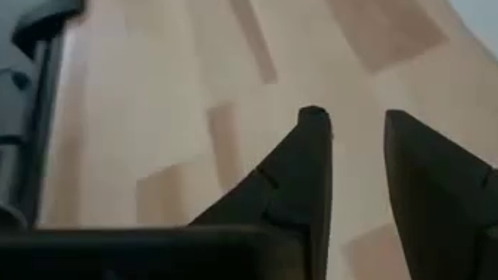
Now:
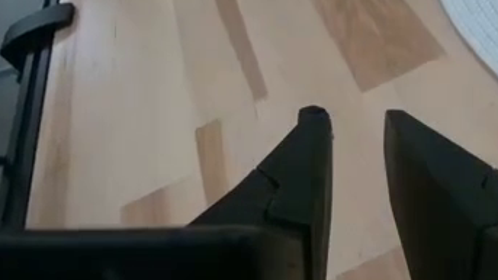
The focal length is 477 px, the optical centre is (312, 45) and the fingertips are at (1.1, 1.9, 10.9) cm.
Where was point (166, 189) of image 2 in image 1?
[179, 166]
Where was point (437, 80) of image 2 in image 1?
[442, 63]
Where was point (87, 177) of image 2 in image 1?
[102, 155]
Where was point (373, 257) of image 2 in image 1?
[382, 225]
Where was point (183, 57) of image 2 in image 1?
[194, 43]
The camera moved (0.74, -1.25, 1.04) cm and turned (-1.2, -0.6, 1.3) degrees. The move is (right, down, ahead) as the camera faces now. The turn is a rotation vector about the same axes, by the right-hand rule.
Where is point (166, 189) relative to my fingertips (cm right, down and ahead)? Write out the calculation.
Same point in image 1: (179, 166)
Lens distortion: small
With the camera's turn undone = (179, 166) rotated by (1.2, 0.6, -1.3) degrees = (188, 158)
Shift in y = 158 - 189 = -31 px
Pixels from centre = 158 - 45 = 113 px
Depth = (focal length * move down - pixels from centre * move ahead) / shift = (477 * (-1.25) - 113 * 1.04) / (-31) = (-596.25 - 117.52) / (-31) = -713.77 / (-31) = 23.0 cm
Right of the camera = (x - centre x) * depth / focal length = (166 - 312) * 23.0 / 477 = -7.0 cm
Down from the camera = (y - centre y) * depth / focal length = (189 - 45) * 23.0 / 477 = 6.9 cm
From the fingertips = (right, down, depth) - fingertips = (-7.0, 6.9, 23.0) - (1.1, 1.9, 10.9) = (-8.1, 5.0, 12.1) cm
Would closing now pinch that exact spot? no
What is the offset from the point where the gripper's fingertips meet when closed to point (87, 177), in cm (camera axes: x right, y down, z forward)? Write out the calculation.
Same point in image 1: (102, 155)
Lens distortion: small
With the camera's turn undone = (102, 155) rotated by (1.2, 0.6, -1.3) degrees = (111, 149)
Shift in y = 149 - 177 = -28 px
Pixels from centre = 149 - 45 = 104 px
Depth = (focal length * move down - pixels from centre * move ahead) / shift = (477 * (-1.25) - 104 * 1.04) / (-28) = (-596.25 - 108.16) / (-28) = -704.41 / (-28) = 25.2 cm
Right of the camera: about -11.9 cm
Down from the camera: about 7.1 cm
From the fingertips = (right, down, depth) - fingertips = (-11.9, 7.1, 25.2) - (1.1, 1.9, 10.9) = (-13.0, 5.2, 14.3) cm
Would closing now pinch that exact spot? no
